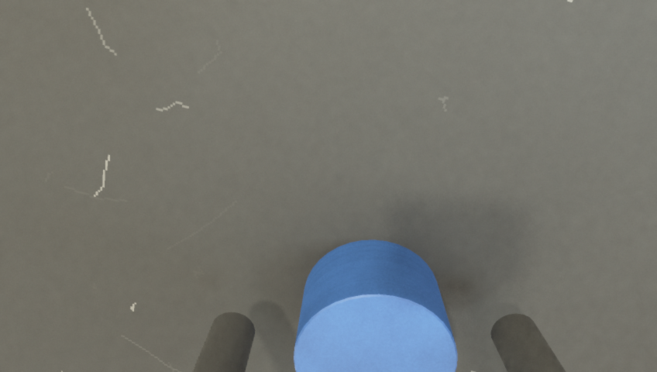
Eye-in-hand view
The distance between the lens and the spot at (x=49, y=18) is 128mm.
The distance between the lens and the spot at (x=118, y=170) is 145mm.
The distance between the lens and the spot at (x=53, y=311) is 169mm.
The distance between the lens and the cylinder located at (x=373, y=314) is 124mm.
The distance between the lens and the spot at (x=101, y=86) is 135mm.
